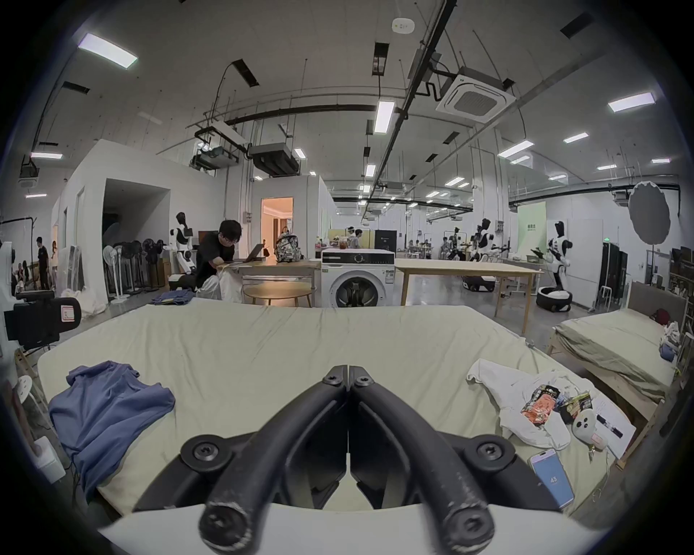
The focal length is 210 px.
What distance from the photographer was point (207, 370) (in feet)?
1.568

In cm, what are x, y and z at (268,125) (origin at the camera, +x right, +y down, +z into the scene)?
(-277.9, -542.7, 565.0)

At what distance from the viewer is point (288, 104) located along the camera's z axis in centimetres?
422.5

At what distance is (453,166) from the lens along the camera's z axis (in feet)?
22.760

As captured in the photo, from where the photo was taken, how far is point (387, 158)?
5888 millimetres

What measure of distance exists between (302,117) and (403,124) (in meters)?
3.487

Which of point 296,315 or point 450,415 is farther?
point 296,315

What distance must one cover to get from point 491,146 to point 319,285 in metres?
7.637

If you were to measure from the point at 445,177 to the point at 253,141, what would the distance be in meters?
7.450

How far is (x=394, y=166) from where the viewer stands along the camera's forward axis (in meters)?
8.174

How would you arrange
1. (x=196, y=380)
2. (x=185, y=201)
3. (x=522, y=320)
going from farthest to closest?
1. (x=185, y=201)
2. (x=522, y=320)
3. (x=196, y=380)

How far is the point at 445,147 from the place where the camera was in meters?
7.124

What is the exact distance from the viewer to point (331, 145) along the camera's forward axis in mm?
7512

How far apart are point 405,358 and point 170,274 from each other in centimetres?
549.5

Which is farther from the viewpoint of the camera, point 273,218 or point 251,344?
point 273,218

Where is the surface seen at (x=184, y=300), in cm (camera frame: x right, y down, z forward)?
(-97.7, 13.4, 98.2)

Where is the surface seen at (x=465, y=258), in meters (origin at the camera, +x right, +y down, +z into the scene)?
(4.047, -0.646, 6.246)

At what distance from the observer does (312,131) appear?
21.026 feet

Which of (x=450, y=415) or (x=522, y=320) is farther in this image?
(x=522, y=320)

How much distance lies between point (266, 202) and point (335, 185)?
3.287m

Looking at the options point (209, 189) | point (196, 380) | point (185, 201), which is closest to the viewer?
point (196, 380)

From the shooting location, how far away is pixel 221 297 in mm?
1674

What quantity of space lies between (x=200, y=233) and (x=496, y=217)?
886.2cm
